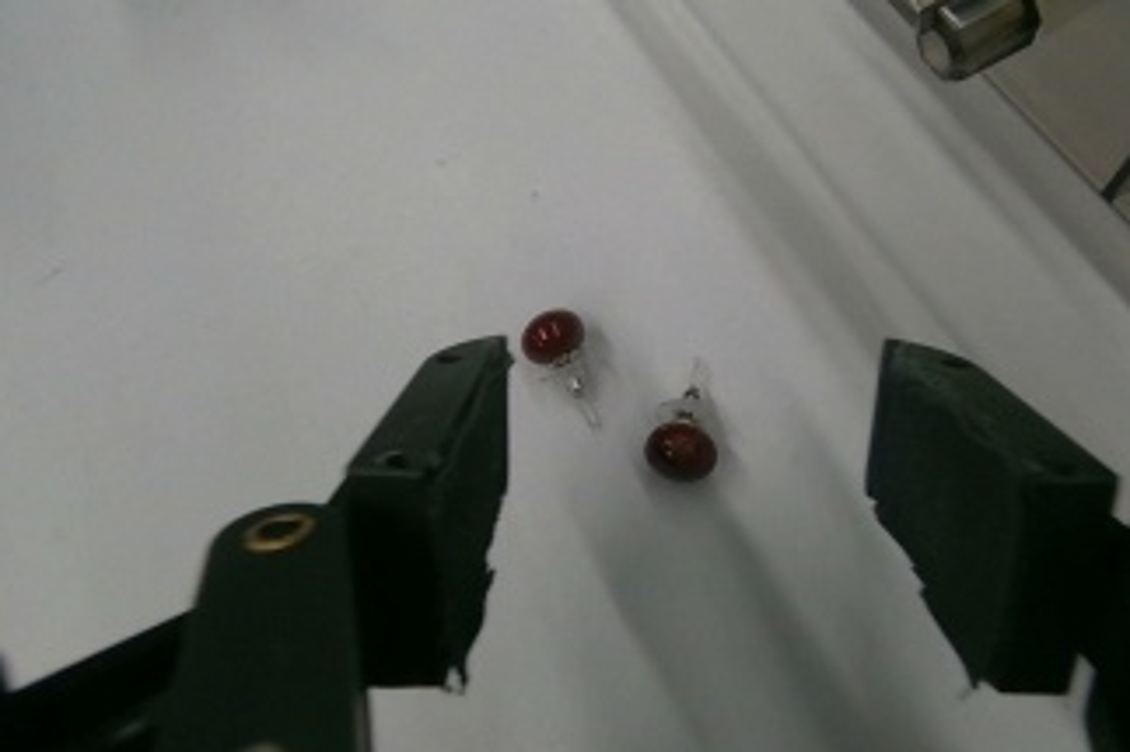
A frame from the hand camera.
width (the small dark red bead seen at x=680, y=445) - 1.1 cm
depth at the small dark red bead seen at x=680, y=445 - 11.9 cm
